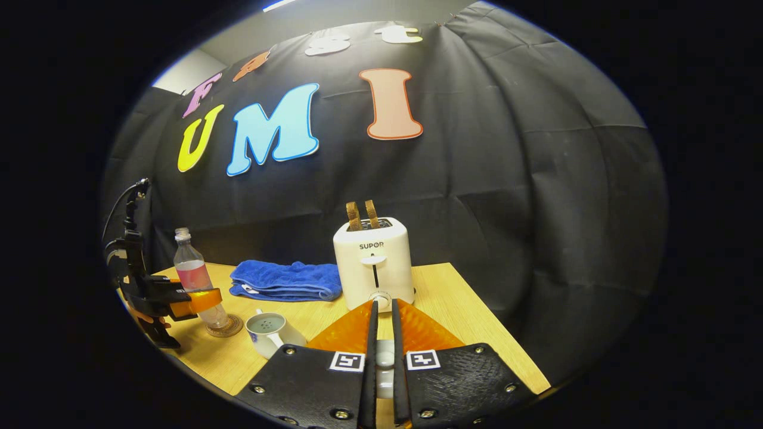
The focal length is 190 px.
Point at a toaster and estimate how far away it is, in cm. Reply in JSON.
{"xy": [372, 251], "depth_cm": 27.4}
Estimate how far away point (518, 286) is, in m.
0.393
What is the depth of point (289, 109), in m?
0.446
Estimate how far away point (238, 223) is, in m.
0.489
